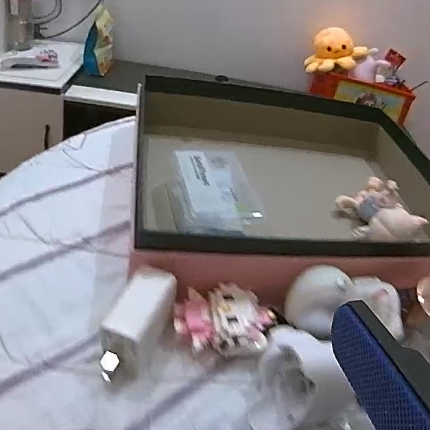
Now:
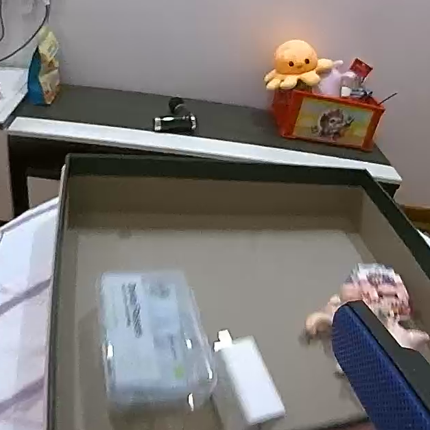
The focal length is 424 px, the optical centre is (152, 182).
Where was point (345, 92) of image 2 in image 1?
[380, 78]
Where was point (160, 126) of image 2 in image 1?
hidden
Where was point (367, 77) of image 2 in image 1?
[401, 67]
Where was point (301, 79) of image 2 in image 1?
[338, 63]
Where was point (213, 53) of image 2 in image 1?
[257, 36]
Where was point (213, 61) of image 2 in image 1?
[257, 44]
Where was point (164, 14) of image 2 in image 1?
out of view
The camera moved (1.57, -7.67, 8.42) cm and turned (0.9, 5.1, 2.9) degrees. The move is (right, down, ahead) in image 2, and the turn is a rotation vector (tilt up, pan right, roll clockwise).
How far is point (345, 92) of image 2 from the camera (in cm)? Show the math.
In image 1: (380, 78)
Lens distortion: too large to triangulate
Depth by eye ≈ 126.6 cm
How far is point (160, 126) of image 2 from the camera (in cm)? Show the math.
In image 1: hidden, so can't triangulate
Depth by eye ≈ 115.0 cm
